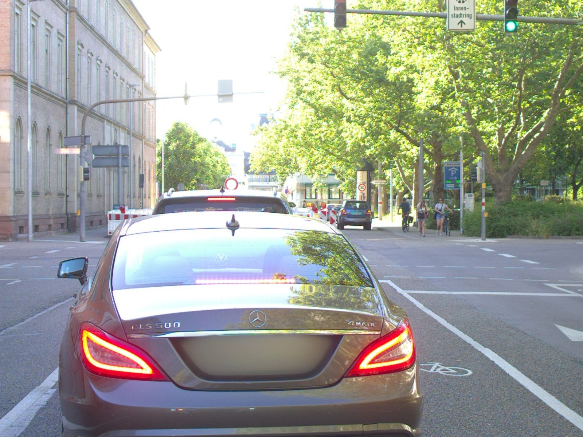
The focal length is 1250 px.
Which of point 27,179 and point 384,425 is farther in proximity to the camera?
point 27,179

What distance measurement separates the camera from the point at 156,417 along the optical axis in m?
5.57

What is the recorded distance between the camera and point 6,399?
967 centimetres

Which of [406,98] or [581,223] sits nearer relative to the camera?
[581,223]

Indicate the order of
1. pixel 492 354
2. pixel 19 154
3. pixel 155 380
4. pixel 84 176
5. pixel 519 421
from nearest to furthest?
pixel 155 380 < pixel 519 421 < pixel 492 354 < pixel 19 154 < pixel 84 176

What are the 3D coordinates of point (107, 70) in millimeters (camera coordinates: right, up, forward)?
(-9394, 7511, 63582)

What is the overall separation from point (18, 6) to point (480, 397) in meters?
37.1

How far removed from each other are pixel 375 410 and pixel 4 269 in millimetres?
22912

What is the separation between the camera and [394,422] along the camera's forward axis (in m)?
5.74

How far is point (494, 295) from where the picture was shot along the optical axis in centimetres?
2064

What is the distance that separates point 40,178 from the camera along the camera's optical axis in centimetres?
4447

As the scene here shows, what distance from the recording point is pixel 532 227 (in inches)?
1978

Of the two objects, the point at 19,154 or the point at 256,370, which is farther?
the point at 19,154

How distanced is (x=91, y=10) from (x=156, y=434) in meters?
55.4

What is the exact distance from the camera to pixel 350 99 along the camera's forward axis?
72933 mm

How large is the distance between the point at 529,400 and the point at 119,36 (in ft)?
202

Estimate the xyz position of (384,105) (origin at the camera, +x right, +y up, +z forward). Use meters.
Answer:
(4.96, 5.95, 66.30)

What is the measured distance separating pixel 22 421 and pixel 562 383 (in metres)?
4.61

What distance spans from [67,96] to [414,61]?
50.5ft

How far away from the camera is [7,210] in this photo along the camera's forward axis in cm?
4429

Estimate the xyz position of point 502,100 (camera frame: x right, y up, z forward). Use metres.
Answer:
(9.03, 5.03, 53.60)

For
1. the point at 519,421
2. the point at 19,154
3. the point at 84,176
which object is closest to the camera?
the point at 519,421

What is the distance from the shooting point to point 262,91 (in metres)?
47.9
